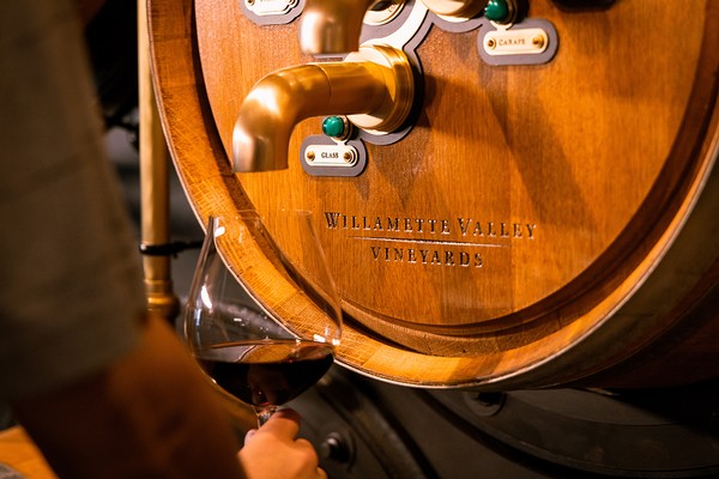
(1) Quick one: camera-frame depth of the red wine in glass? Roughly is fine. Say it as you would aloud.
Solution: One thousand fifty millimetres
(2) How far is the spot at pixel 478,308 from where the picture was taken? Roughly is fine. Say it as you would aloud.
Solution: One thousand one hundred fifty-seven millimetres
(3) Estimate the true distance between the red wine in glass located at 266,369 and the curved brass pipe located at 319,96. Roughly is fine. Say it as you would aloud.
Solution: One hundred ninety-three millimetres
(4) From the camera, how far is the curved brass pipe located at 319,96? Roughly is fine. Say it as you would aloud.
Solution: One thousand one hundred eleven millimetres
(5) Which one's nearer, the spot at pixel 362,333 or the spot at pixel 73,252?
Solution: The spot at pixel 73,252
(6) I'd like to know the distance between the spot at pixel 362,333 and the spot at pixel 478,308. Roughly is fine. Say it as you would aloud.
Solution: One hundred twenty-five millimetres
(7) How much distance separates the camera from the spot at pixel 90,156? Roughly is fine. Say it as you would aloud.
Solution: Six hundred eighty-nine millimetres
